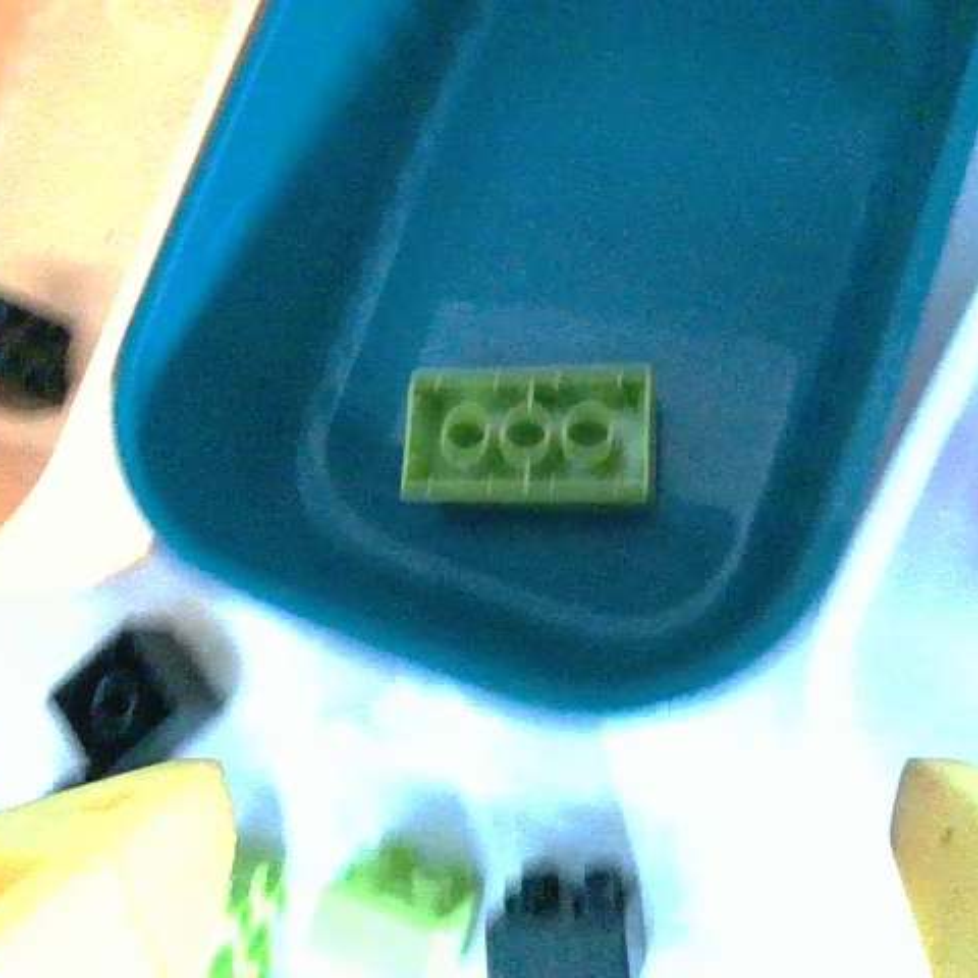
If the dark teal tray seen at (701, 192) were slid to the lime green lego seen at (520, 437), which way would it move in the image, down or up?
Down.
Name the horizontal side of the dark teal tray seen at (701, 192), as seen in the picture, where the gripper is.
Left.
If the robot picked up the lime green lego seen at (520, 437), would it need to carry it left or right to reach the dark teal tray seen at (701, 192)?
Right.
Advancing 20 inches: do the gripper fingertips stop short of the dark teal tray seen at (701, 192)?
Nope.
